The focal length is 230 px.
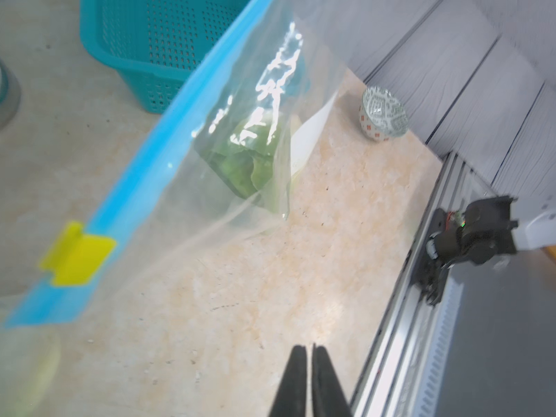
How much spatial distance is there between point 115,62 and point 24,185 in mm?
162

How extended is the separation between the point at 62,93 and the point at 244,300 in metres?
0.34

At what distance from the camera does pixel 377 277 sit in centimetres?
38.0

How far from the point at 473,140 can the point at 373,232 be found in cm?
41.1

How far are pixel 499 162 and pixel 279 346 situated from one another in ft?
2.23

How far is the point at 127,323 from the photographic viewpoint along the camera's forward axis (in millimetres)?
264

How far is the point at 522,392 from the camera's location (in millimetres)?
380

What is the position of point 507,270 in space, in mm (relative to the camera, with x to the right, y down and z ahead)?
(531, 133, 482)

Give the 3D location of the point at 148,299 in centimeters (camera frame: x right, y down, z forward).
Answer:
(-14.5, 9.7, 27.7)

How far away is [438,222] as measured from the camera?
1.451 feet

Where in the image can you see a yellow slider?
[78,252]

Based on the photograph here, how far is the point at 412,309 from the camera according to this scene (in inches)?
14.87

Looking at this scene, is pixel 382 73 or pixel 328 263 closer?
pixel 328 263

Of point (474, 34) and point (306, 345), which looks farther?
point (474, 34)

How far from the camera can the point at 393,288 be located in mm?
382

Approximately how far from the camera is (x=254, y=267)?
1.071 ft

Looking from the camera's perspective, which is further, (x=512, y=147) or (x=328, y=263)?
(x=512, y=147)

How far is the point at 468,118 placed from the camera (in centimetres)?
53.7
